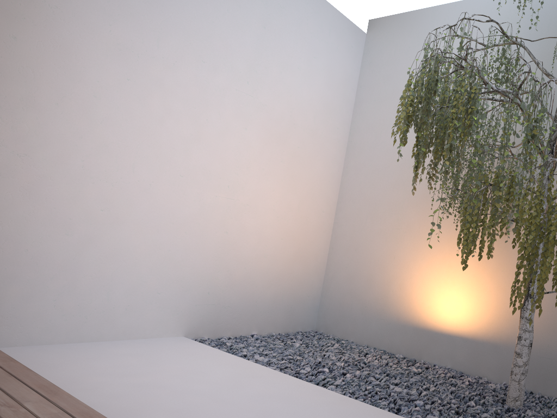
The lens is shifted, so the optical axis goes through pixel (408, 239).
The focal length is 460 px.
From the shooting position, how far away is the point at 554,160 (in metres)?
2.22

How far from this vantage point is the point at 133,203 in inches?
124

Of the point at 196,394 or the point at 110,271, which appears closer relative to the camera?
the point at 196,394

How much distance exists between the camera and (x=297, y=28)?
13.7 ft

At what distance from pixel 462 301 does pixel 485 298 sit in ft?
0.70

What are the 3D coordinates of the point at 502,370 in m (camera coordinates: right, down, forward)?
(0.79, 1.05, 3.69)

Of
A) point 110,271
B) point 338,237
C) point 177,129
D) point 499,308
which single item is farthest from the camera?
point 338,237

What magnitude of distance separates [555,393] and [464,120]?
7.38ft

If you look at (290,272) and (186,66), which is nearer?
(186,66)

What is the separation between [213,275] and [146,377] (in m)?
1.33

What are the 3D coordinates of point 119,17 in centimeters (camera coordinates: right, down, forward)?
(-188, -143, 294)

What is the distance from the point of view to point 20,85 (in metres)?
2.56

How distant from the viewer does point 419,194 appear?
4329 mm

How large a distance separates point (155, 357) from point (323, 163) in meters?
2.43

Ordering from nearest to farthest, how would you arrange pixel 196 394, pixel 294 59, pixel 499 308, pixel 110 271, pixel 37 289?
pixel 196 394 < pixel 37 289 < pixel 110 271 < pixel 499 308 < pixel 294 59

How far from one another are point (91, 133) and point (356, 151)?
7.98ft

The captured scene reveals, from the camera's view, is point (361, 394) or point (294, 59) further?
point (294, 59)

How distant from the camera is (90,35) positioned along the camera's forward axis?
2.82 m

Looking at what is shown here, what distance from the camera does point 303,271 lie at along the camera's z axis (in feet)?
15.0

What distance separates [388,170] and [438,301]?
142 centimetres

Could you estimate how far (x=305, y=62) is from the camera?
428cm

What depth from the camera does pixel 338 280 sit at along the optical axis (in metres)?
4.72

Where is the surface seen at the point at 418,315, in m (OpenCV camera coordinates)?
(0.12, 0.69, 4.16)
